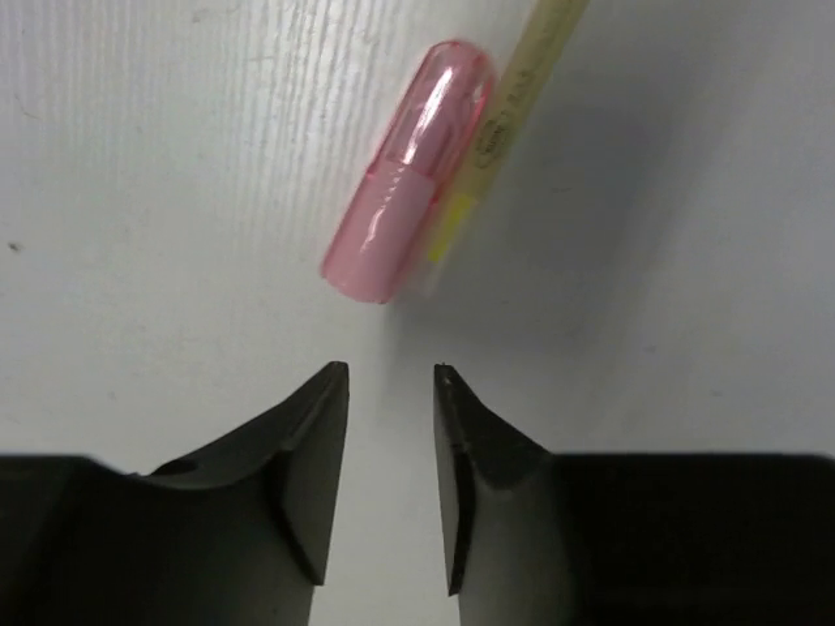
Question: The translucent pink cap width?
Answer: Approximately 0.9 inches

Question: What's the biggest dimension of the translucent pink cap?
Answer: Approximately 3.4 inches

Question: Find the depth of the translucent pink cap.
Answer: Approximately 6.7 inches

